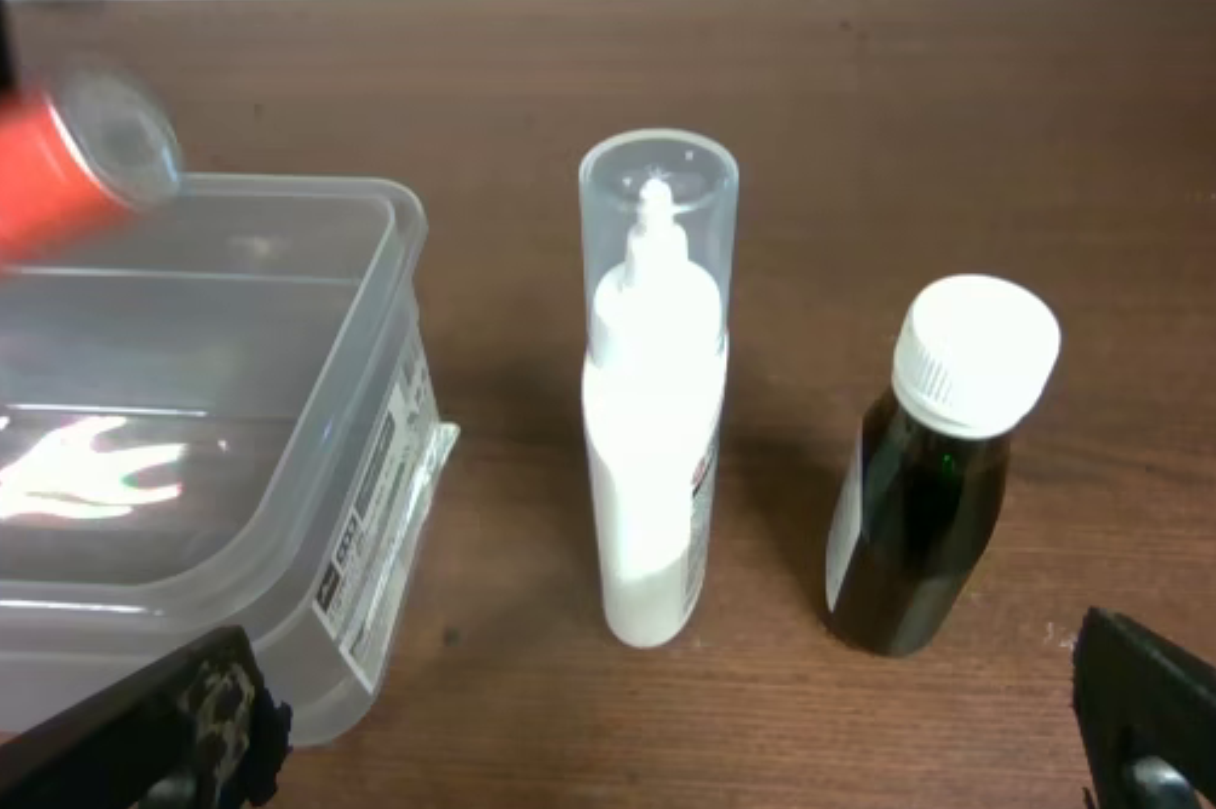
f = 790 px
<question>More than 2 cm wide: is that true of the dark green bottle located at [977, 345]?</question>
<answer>yes</answer>
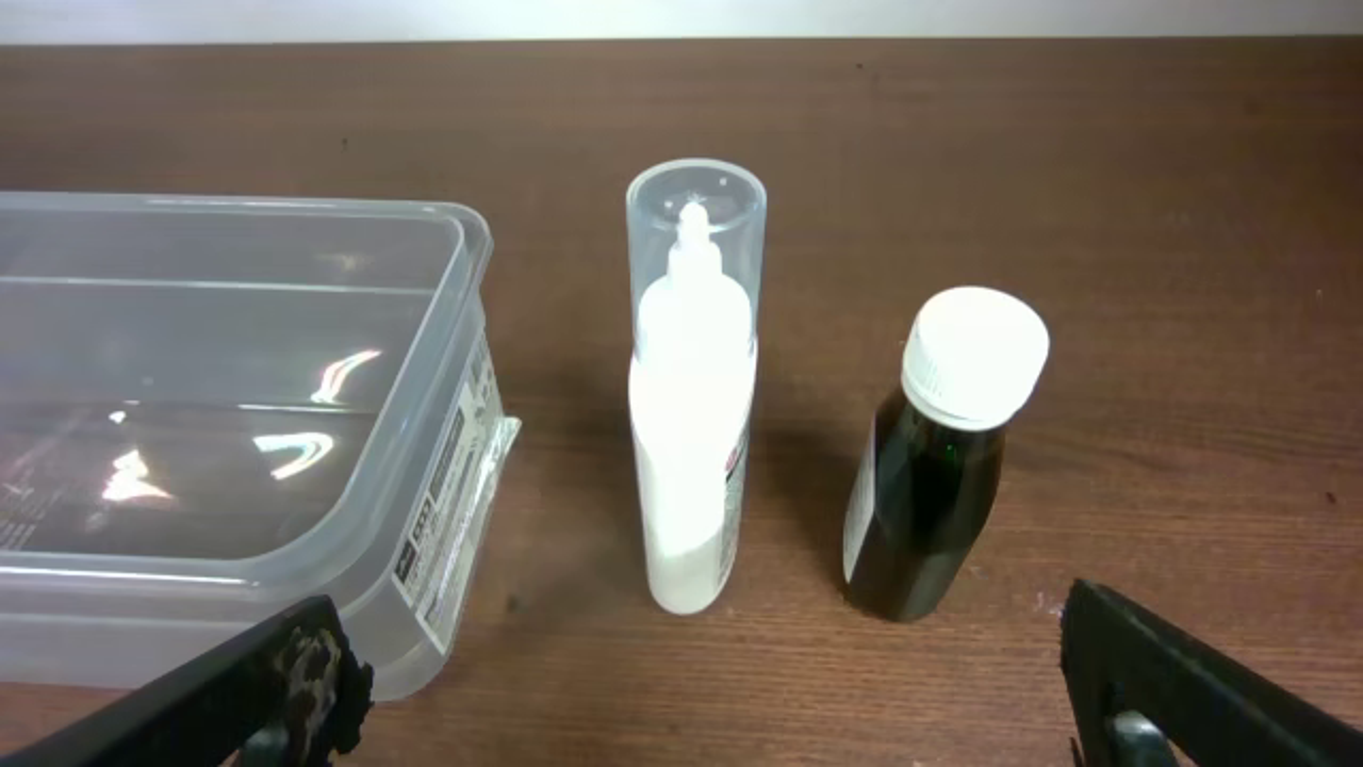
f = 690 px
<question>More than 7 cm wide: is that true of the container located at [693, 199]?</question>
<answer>no</answer>
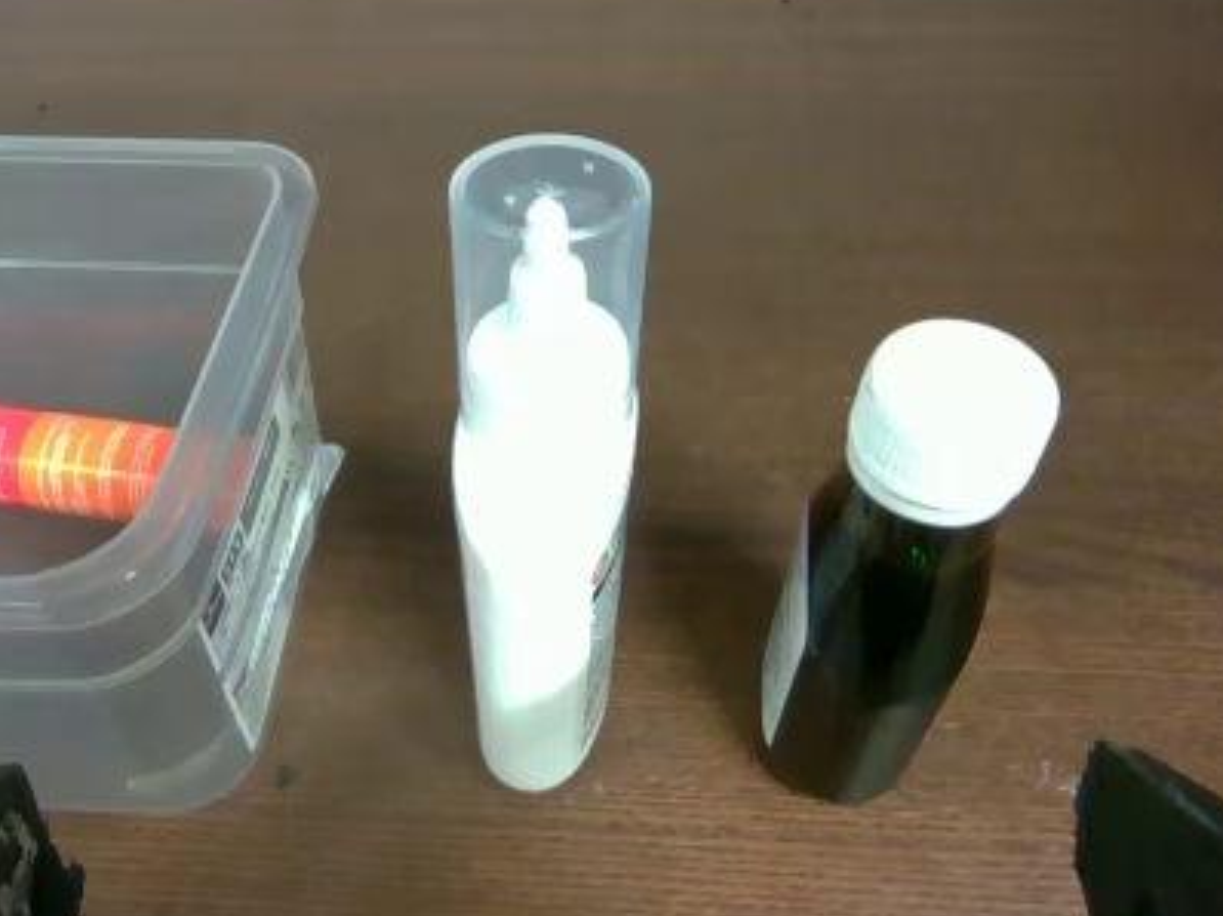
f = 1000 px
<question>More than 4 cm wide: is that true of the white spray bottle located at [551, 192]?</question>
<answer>no</answer>
